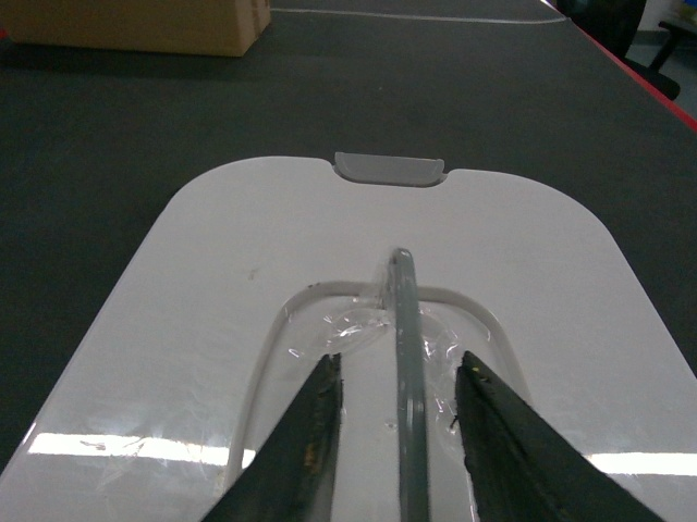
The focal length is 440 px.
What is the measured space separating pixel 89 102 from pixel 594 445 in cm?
81.0

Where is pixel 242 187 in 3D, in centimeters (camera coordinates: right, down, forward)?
(-5.7, -4.1, 21.5)

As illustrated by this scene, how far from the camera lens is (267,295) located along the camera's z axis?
16.7 cm

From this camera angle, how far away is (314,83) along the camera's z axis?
2.570 feet

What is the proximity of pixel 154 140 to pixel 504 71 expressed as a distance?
668mm

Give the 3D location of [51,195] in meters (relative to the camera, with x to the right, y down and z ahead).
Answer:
(-0.355, -0.089, 0.505)

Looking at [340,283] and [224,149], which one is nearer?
[340,283]

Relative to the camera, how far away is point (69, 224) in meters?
0.467

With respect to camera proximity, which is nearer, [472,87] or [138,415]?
[138,415]

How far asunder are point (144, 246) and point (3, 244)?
1.206ft

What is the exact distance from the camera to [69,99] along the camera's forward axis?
0.694m

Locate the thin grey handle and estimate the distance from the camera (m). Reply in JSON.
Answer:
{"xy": [406, 317], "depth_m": 0.124}

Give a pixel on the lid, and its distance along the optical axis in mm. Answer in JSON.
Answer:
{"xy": [218, 272], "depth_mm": 175}

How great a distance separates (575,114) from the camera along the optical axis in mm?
741

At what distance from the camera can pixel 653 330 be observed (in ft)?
0.551

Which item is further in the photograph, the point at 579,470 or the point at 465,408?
the point at 465,408

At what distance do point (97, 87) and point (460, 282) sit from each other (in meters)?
0.793

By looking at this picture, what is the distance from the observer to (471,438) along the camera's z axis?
0.089 meters

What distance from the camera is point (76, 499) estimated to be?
11.5cm
